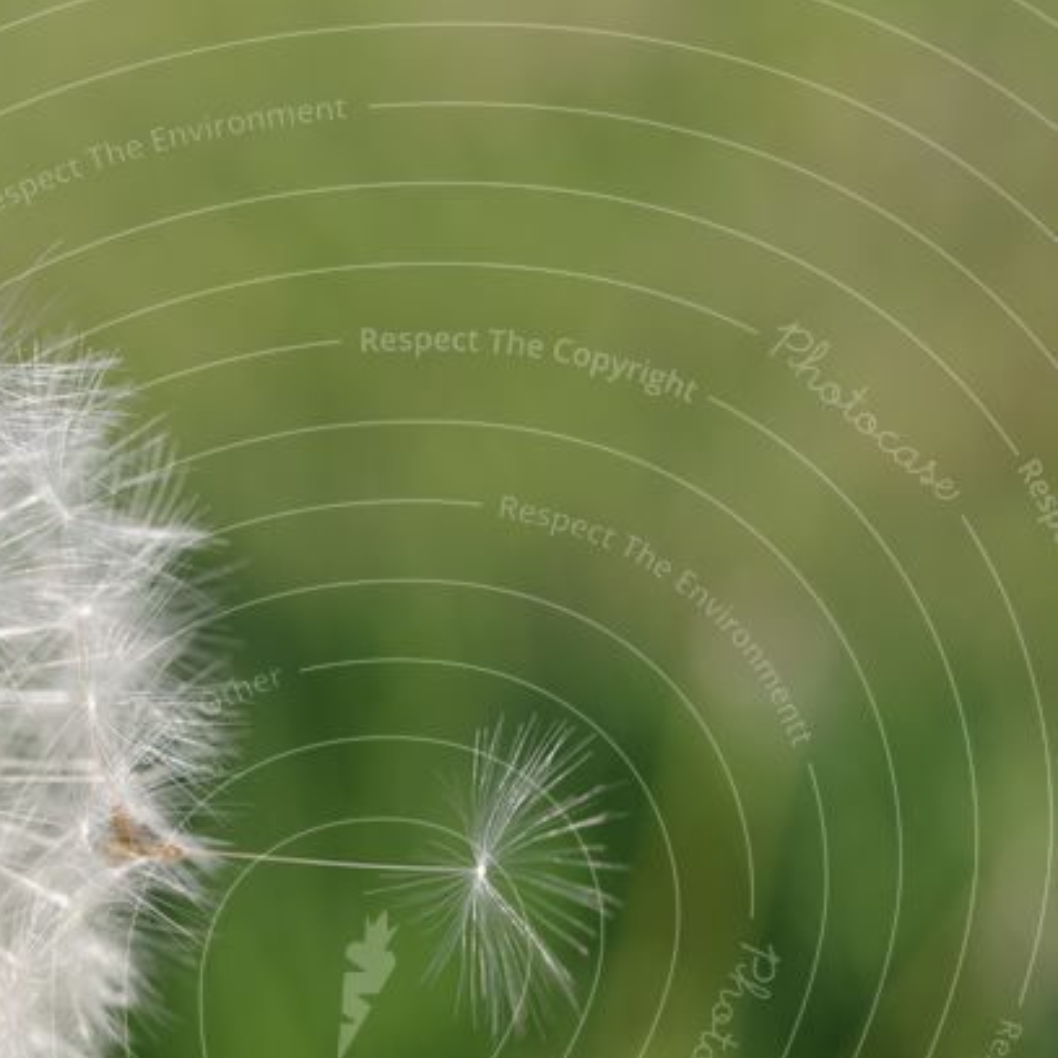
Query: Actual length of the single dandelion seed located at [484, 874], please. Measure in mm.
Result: That's around 16 millimeters.
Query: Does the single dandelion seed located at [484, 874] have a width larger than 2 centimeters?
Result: No
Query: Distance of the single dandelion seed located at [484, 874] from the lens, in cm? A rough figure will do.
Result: The single dandelion seed located at [484, 874] sits about 12 centimeters away.
